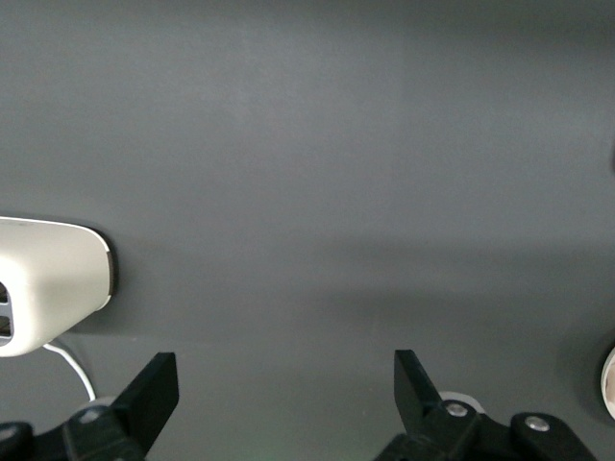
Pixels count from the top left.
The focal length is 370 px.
**which of the table at x=285, y=383 and the spot at pixel x=354, y=89 does the camera see from farther away**
table at x=285, y=383

**depth from camera for the spot at pixel x=237, y=440
Use cm. Leave out the unit.**
62.8

**Find the depth of the spot at pixel x=61, y=347. Use cm. Leave out the unit.**
60.3

**Under 85 centimeters from the camera, the spot at pixel x=179, y=99?**
yes

